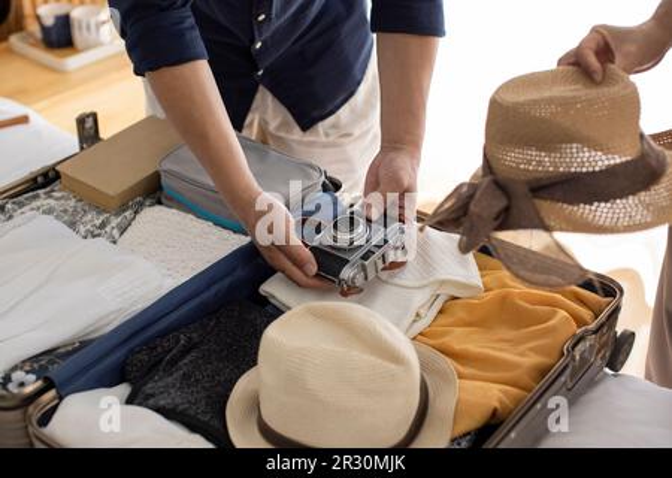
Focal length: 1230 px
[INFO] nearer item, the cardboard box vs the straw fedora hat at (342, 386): the straw fedora hat
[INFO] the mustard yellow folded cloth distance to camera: 1.54 m
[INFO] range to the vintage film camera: 1.61 m
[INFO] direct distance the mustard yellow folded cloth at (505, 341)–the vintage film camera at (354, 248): 0.23 m
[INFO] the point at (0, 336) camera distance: 1.57 m
